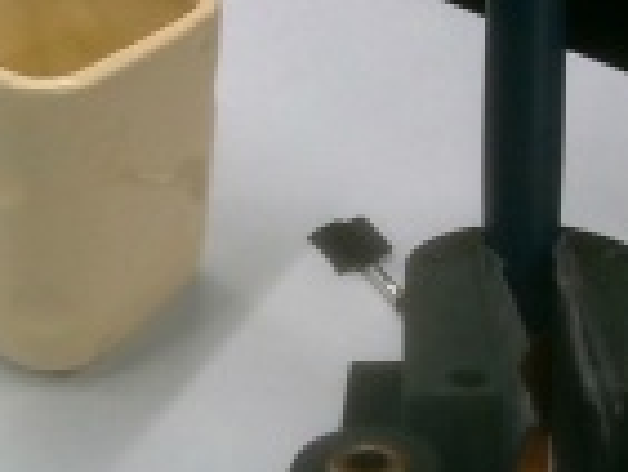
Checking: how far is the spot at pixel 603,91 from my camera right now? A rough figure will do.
Roughly 51cm
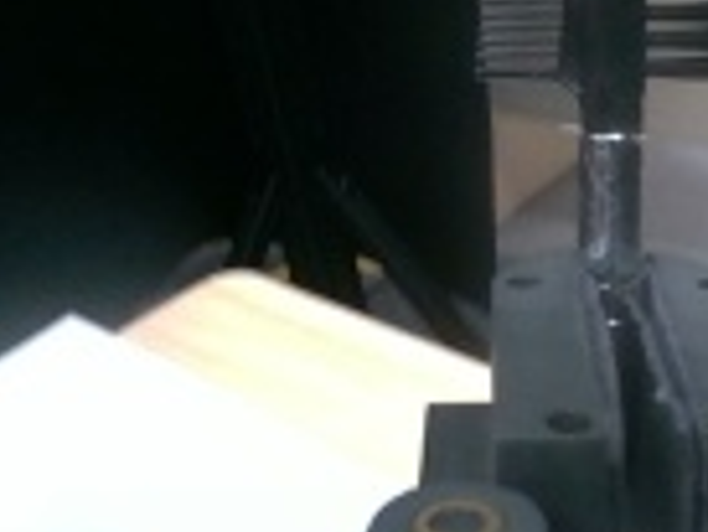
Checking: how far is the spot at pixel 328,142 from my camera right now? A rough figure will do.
Roughly 157cm
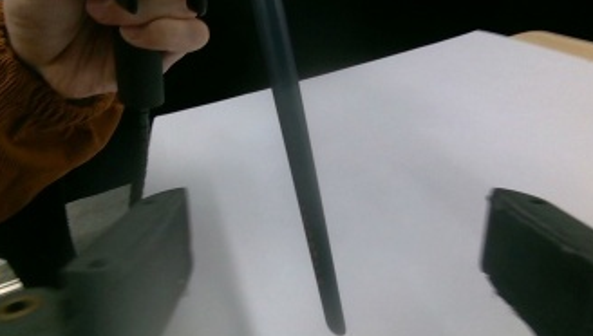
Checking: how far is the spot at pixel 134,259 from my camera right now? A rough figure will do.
Roughly 7cm
